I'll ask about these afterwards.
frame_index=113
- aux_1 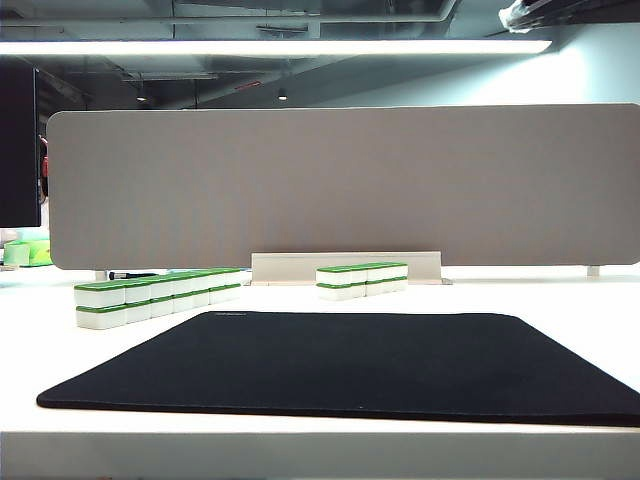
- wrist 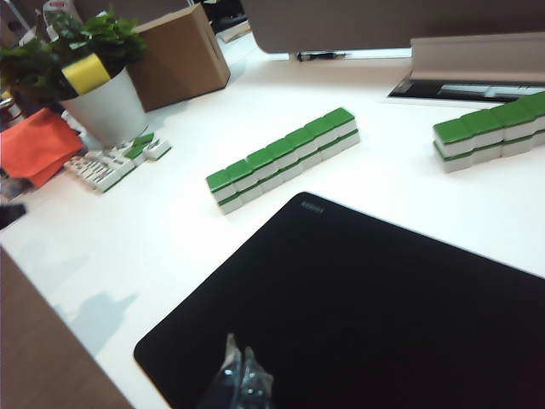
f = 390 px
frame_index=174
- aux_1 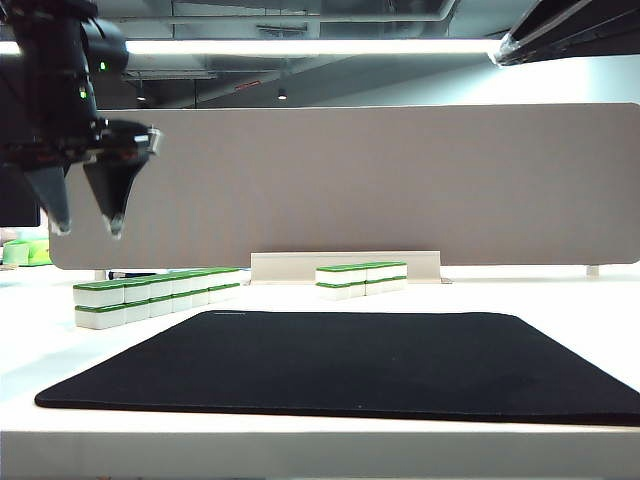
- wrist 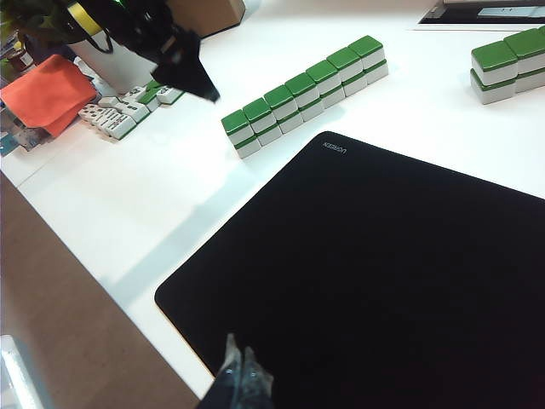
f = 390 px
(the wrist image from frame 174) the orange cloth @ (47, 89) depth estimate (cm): 79.5
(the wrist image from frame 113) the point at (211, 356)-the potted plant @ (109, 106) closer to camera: point at (211, 356)
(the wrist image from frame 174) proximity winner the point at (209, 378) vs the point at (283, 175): point at (209, 378)
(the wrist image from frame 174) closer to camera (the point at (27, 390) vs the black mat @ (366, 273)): black mat @ (366, 273)
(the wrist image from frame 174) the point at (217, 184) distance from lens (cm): 51.2
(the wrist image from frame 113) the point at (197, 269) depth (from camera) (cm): 48.6
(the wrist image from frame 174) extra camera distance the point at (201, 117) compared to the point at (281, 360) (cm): 34.0
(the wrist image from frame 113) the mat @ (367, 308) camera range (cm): 36.4
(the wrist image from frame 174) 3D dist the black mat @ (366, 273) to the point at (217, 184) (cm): 24.9
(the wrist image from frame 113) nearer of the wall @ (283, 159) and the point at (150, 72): wall @ (283, 159)
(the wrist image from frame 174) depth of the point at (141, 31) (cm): 37.7
